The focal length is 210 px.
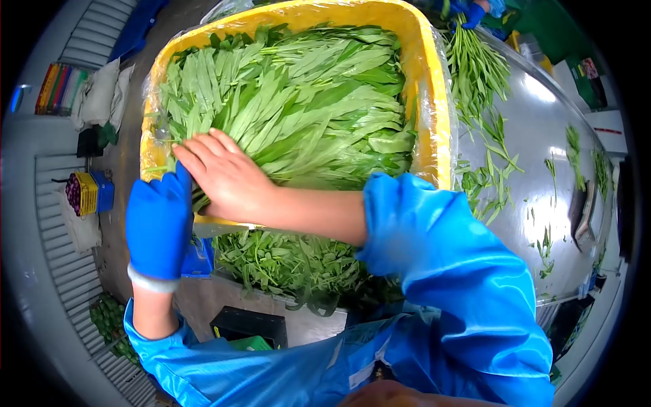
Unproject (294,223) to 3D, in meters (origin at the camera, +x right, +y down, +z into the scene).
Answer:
(-0.022, 0.016, 0.249)

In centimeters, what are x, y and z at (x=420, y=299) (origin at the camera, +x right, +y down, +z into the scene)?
(12.3, 10.4, 20.2)

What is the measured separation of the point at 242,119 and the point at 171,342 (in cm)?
35.7

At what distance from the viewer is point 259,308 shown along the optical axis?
66.14 inches

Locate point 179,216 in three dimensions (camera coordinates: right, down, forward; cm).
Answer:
(-14.2, 0.7, 18.8)

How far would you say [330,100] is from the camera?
338 millimetres

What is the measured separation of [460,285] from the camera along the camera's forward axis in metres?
0.161

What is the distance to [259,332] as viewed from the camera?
1.621m

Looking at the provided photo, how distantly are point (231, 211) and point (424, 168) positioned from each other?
0.900ft

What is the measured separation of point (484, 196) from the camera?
1.644 ft

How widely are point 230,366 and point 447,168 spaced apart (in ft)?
1.437

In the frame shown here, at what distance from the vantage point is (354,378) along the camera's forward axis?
167 mm

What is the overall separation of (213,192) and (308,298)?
0.468 m

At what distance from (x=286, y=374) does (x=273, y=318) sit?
155.4cm

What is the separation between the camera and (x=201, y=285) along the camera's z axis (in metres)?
1.672

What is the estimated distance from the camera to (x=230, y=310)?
1.638m

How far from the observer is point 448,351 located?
0.503 feet
